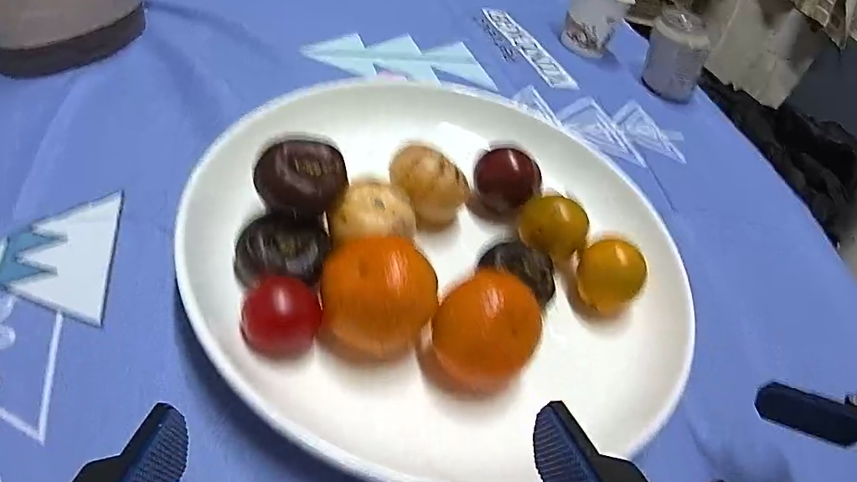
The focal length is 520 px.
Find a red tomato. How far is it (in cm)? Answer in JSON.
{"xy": [282, 311], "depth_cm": 19.6}
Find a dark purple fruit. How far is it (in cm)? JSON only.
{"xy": [301, 179], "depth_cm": 21.7}
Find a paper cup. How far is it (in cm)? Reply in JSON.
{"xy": [599, 5], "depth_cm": 45.2}
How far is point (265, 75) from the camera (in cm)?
37.6
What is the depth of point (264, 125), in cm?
27.6
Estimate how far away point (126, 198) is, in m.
0.274
